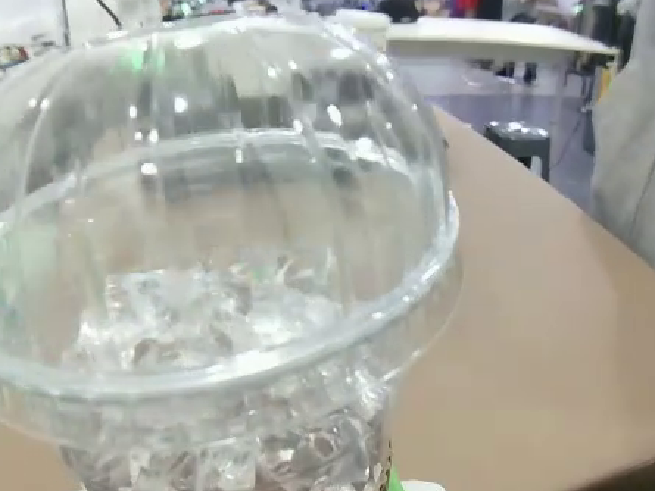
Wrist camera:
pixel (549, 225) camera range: 53.9 cm.
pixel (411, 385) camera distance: 34.6 cm.
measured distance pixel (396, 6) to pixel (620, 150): 171.0 cm.
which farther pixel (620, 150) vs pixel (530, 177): Pixel (530, 177).
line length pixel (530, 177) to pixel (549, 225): 13.5 cm.
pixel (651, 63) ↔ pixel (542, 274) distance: 28.2 cm.
